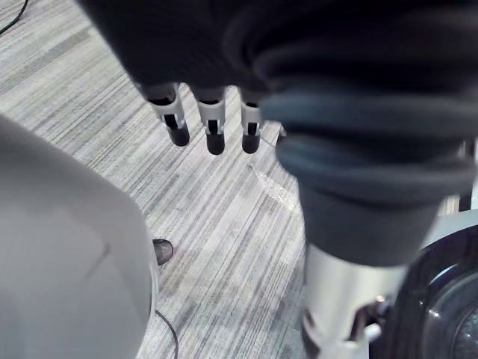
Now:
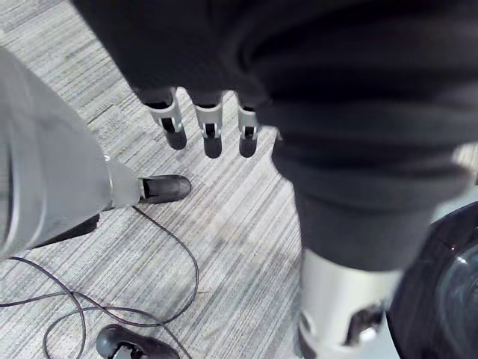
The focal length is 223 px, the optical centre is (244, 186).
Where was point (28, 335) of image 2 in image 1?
out of view
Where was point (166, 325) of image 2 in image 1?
out of view
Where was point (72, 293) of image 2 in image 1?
out of view
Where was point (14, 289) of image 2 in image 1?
out of view
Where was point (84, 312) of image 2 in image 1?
out of view
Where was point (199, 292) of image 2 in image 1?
out of view
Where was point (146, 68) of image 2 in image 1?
on the gripper
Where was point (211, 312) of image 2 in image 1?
out of view
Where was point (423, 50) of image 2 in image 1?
on the gripper
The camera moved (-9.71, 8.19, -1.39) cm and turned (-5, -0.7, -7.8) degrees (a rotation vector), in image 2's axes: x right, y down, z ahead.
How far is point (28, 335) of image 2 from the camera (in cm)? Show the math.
Match in image 1: out of view, so can't triangulate
Depth ~ 43.9 cm
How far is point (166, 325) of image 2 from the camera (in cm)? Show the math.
Match in image 1: out of view, so can't triangulate
Depth ~ 50.9 cm
